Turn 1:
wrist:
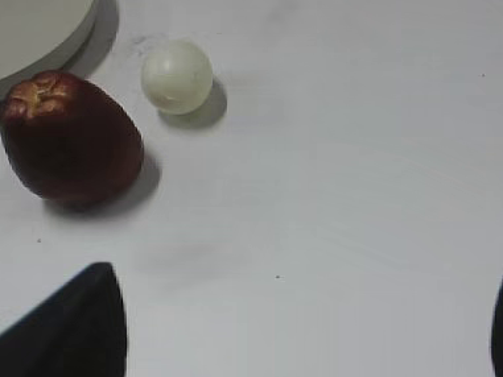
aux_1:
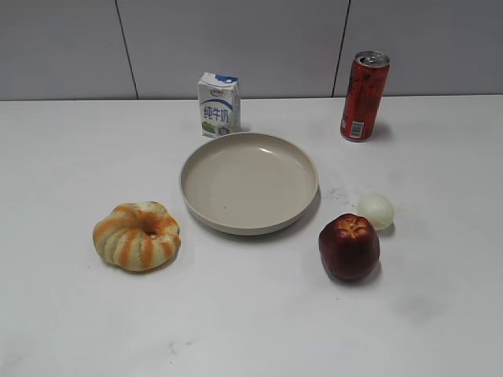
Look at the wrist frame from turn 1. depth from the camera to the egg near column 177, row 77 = 403 mm
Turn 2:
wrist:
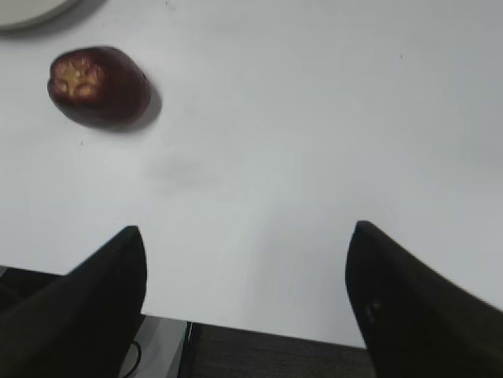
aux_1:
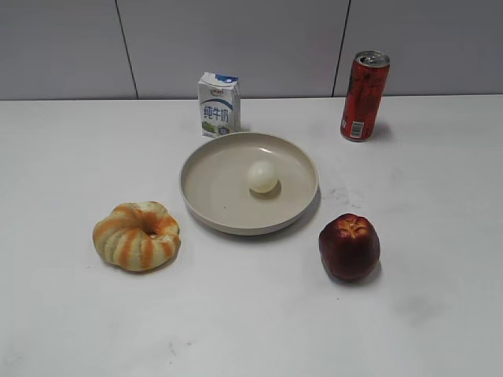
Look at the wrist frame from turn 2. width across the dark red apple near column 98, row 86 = 57 mm
